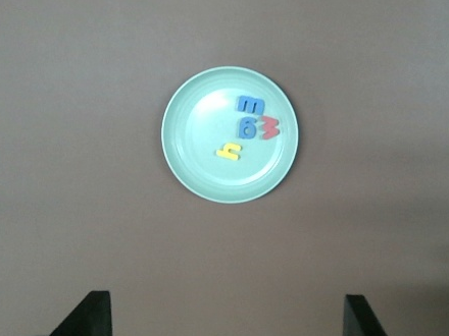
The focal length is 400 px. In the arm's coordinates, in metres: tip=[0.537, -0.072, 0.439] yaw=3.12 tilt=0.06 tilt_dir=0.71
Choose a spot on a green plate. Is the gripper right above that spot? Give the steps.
Green plate: pixel (231, 124)
Spot straight below the gripper: (258, 169)
Offset right in the picture ≈ -0.041 m
Offset up in the picture ≈ 0.069 m
Picture right, in the arm's axes = (cos(yaw), sin(yaw)) = (cos(3.12), sin(3.12)) = (-1.000, 0.022)
Picture up, in the arm's axes = (-sin(yaw), cos(yaw)) = (-0.022, -1.000)
Move = offset right * picture right + offset up * picture up = -0.041 * (-1.000, 0.022) + 0.069 * (-0.022, -1.000) = (0.039, -0.070) m
Target = tip + move = (0.537, -0.072) + (0.039, -0.070) = (0.576, -0.142) m
Length of the move = sqrt(0.039^2 + (-0.070)^2) = 0.080 m
Lined up (within 0.02 m)? 0.080 >= 0.02, so no
